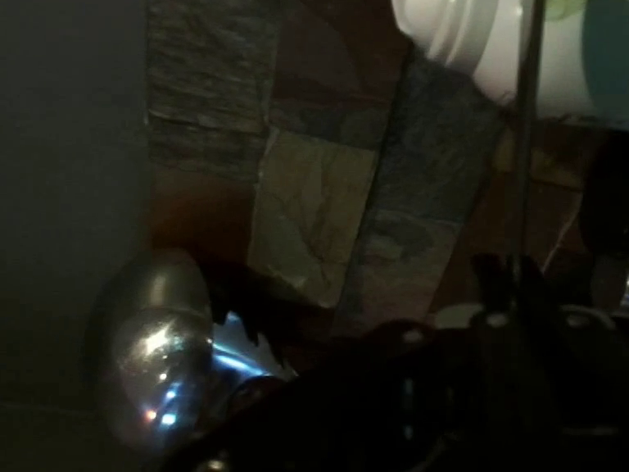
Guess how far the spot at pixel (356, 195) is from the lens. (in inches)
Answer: 10.7 in
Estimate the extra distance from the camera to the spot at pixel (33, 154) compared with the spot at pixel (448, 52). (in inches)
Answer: 4.5 in
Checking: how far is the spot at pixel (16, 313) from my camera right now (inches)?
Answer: 14.7 in
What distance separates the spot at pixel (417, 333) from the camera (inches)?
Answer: 4.7 in
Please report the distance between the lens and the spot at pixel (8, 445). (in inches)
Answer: 16.4 in
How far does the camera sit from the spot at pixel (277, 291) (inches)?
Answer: 12.2 in
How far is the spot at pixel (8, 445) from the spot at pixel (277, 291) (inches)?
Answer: 9.1 in
